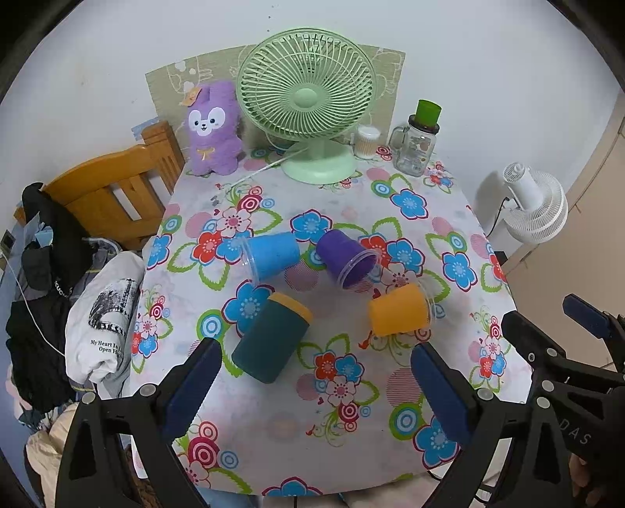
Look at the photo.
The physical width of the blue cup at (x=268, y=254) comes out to 60 millimetres.
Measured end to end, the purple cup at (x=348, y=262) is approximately 93 millimetres.
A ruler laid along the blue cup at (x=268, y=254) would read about 86 millimetres.
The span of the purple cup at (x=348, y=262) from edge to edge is 61 millimetres.
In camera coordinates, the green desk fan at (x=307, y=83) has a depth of 263 millimetres.
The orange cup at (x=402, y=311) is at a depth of 293 millimetres.
